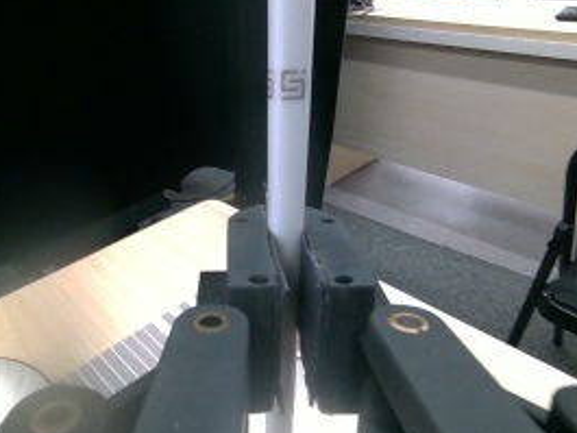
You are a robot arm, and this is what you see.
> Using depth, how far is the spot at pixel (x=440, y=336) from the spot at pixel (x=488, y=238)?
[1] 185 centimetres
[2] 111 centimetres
1
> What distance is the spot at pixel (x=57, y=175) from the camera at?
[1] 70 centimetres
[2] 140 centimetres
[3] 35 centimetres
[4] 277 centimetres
2
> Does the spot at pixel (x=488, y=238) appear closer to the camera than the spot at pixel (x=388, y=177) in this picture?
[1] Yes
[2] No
1
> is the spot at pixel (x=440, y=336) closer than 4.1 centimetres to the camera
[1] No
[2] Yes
1
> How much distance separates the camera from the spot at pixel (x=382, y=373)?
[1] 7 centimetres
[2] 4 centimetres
1
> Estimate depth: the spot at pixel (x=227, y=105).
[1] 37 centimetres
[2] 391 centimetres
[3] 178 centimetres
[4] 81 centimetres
3
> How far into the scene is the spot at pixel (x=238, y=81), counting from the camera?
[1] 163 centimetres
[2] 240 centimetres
1
